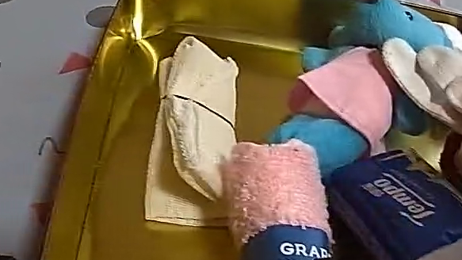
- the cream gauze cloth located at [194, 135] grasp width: 4 centimetres
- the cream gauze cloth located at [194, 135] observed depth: 23 centimetres
